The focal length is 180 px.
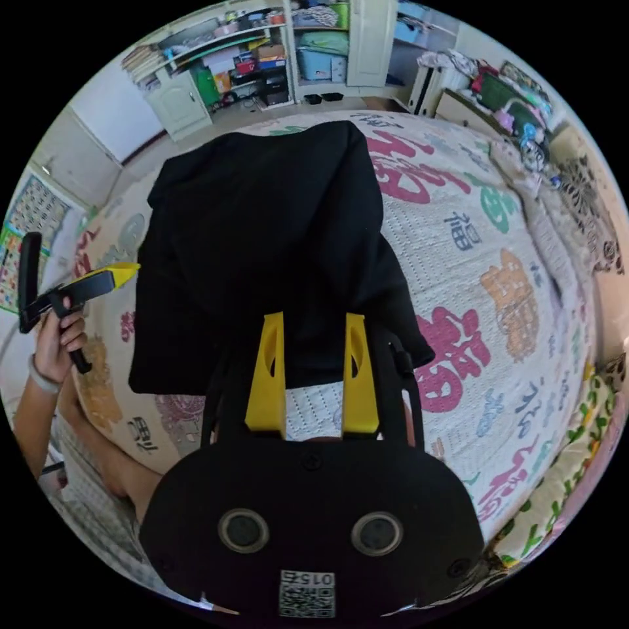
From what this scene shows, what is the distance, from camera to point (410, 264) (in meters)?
0.21

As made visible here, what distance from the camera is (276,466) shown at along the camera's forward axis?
1.67 inches

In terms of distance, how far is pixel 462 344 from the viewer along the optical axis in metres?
0.19

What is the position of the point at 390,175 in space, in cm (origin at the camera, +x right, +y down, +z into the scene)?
(12.3, -23.2, 23.2)

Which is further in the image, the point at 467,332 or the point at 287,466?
the point at 467,332

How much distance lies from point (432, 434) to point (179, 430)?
1.087ft

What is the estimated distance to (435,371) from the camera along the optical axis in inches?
7.55

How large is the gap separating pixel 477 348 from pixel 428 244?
0.525 feet

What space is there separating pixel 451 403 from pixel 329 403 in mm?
162

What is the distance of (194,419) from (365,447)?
0.23 metres

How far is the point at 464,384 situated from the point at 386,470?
0.23m

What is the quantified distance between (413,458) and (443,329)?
0.20 m

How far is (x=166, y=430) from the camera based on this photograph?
0.574 feet

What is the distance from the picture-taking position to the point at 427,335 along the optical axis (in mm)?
197

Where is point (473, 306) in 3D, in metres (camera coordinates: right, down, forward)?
(0.225, -0.016, 0.202)

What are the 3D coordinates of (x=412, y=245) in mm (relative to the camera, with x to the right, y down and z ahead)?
(129, -96, 212)

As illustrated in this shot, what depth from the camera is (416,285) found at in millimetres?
204

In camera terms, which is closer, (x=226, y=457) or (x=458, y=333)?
(x=226, y=457)

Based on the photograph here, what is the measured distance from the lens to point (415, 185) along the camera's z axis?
0.756 feet

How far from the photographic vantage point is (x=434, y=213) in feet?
0.73
